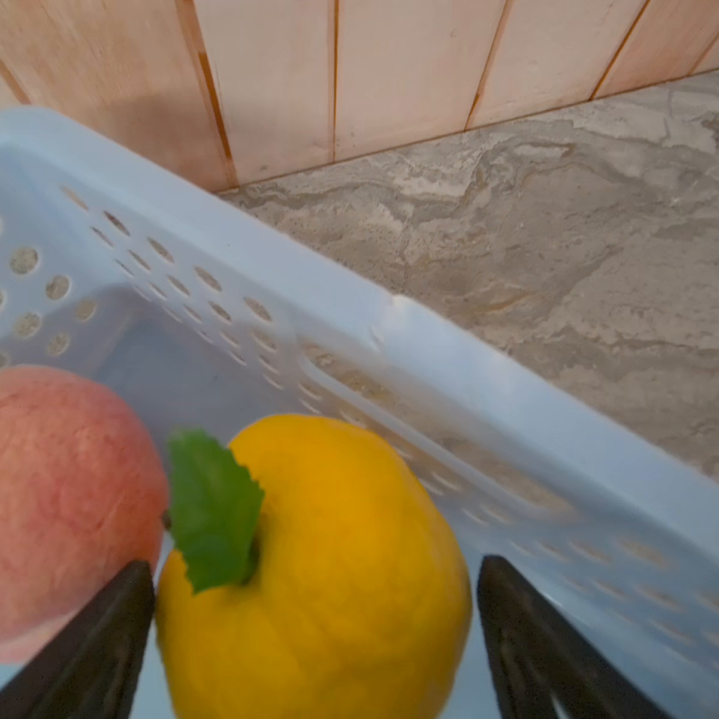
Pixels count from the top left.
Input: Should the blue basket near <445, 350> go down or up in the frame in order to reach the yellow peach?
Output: Down.
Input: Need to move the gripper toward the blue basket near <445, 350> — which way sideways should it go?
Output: Right.
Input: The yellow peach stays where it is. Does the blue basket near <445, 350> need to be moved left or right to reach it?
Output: Left.
